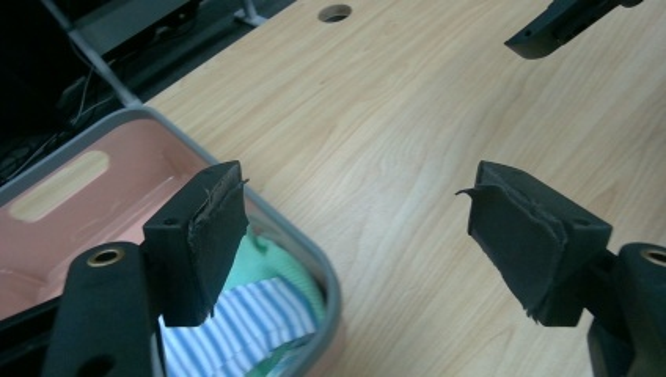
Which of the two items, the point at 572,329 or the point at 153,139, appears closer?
the point at 572,329

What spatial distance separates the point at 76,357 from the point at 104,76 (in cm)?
176.1

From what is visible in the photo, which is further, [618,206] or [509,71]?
[509,71]

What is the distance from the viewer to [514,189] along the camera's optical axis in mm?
85

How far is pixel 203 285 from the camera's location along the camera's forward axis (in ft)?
0.255

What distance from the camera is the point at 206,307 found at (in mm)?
79

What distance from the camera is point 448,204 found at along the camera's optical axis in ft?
0.932

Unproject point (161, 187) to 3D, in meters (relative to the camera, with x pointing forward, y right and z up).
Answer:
(0.346, -0.175, 0.001)

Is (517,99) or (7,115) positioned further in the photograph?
(7,115)

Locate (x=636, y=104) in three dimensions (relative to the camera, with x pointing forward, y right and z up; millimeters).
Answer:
(307, 275, 77)

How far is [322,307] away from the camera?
212mm

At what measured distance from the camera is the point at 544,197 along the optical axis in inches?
3.17

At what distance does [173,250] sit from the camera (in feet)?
0.236

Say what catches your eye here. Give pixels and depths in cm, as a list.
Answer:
- striped cloth (250, 322): 21.4 cm

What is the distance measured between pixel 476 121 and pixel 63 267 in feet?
1.356

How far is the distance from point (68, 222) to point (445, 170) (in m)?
0.341

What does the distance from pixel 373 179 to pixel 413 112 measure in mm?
94

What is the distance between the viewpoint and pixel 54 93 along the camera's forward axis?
161.9 cm
